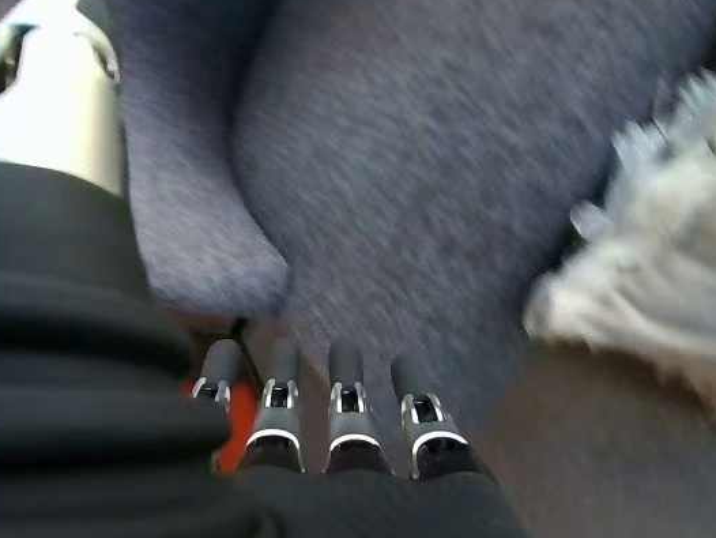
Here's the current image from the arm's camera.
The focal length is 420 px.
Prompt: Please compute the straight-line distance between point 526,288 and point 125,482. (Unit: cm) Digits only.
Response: 33.1

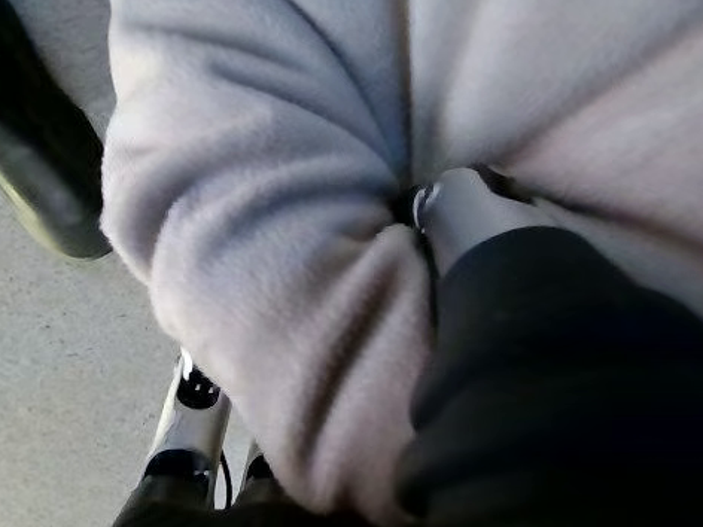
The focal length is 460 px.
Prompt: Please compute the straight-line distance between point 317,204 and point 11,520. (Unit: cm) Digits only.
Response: 45.4

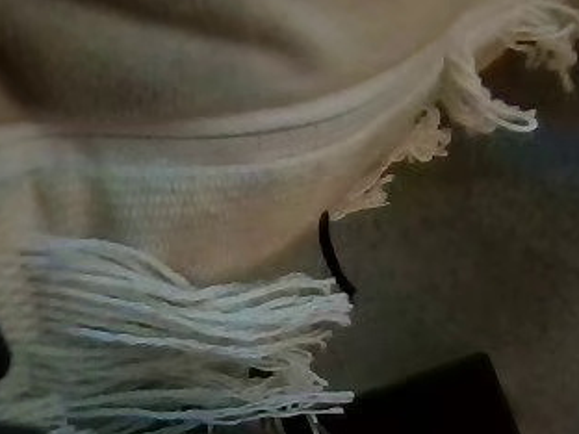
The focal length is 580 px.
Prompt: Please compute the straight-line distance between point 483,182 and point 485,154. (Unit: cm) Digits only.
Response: 1.6

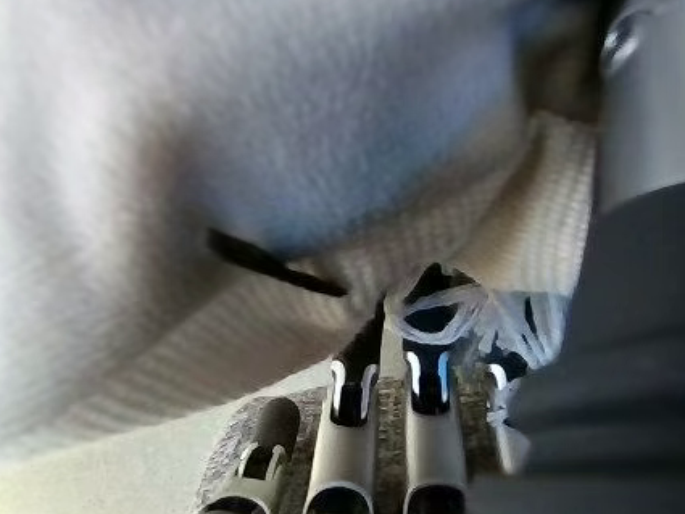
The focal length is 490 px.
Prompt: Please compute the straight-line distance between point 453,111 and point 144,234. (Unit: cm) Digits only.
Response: 4.7

